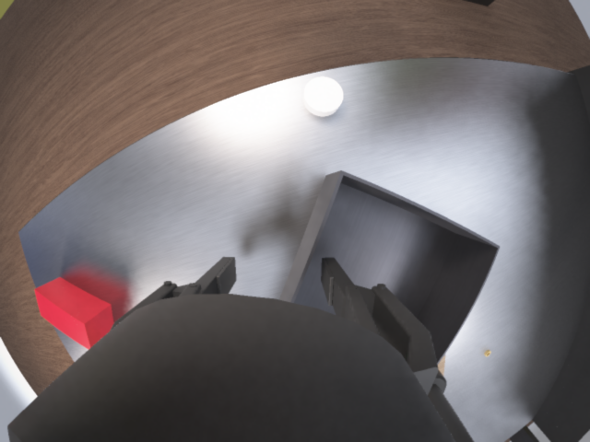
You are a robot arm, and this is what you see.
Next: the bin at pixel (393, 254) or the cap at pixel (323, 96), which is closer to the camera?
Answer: The cap.
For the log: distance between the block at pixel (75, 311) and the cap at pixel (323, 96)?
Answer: About 0.334 m.
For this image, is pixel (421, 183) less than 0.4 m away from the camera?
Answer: Yes.
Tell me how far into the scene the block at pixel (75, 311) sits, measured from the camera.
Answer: About 0.168 m.
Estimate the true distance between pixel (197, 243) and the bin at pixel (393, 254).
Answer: About 0.175 m.
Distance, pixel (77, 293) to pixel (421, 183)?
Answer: About 0.409 m.
